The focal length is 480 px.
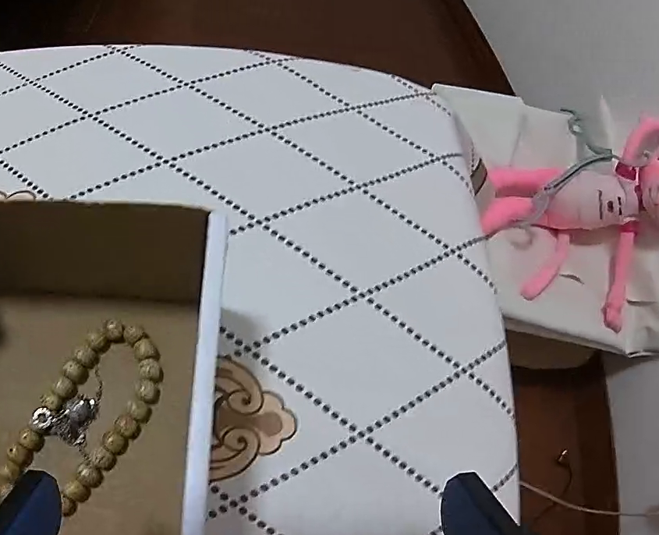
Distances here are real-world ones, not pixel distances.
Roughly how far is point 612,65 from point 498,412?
761mm

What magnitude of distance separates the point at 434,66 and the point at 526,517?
1012 millimetres

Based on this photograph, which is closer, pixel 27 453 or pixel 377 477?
pixel 27 453

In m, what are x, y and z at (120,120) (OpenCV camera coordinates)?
(-0.115, -0.088, 0.249)

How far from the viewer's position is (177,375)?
0.611 ft

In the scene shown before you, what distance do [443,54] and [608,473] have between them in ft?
3.401

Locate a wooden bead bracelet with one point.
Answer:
(98,412)

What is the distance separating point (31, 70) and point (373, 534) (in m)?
0.336

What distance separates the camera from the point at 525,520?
624 millimetres

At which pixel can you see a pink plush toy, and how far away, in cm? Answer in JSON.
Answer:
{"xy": [597, 202], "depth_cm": 59.9}

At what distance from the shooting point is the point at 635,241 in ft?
1.977

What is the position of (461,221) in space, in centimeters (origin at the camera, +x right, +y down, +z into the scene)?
(7.6, -2.8, 26.9)

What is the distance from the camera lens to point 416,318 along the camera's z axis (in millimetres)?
231

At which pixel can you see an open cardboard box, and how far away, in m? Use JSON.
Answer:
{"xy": [203, 373], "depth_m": 0.124}

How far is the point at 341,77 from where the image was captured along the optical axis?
30.9 cm

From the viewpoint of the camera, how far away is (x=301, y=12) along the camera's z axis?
111.4 cm

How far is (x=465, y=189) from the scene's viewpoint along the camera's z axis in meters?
0.284

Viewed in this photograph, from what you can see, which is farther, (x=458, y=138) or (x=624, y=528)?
(x=624, y=528)

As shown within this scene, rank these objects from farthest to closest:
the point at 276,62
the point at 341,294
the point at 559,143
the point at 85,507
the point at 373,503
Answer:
the point at 559,143
the point at 276,62
the point at 341,294
the point at 373,503
the point at 85,507

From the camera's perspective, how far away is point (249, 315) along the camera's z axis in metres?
0.211

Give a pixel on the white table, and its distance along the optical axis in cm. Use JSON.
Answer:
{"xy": [332, 186], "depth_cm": 25.8}
